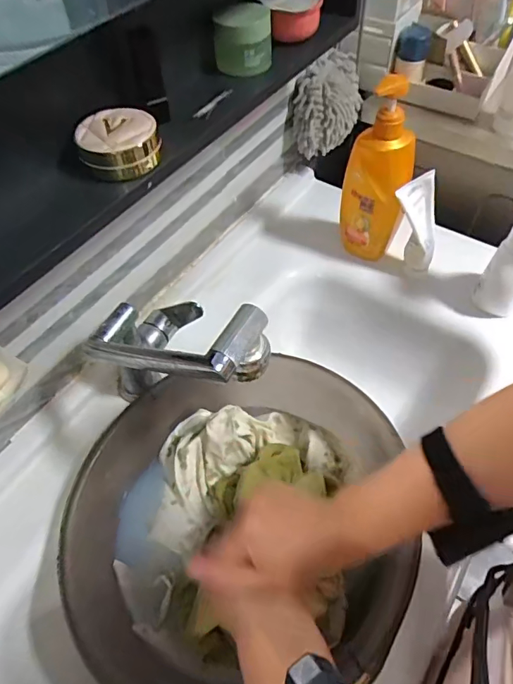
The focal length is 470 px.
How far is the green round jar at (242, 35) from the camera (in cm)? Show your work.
Opposite edges: (242, 2), (242, 77)
Real size: about 8.3 cm
Apparent size = 77 - 2 = 75 px
Depth = focal length * real size / apparent size = 470 * 8.3 / 75 = 52.0 cm
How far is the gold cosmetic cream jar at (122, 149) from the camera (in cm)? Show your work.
Opposite edges: (74, 142), (161, 142)
Real size: about 8.0 cm
Apparent size = 161 - 74 = 87 px
Depth = focal length * real size / apparent size = 470 * 8.0 / 87 = 43.2 cm
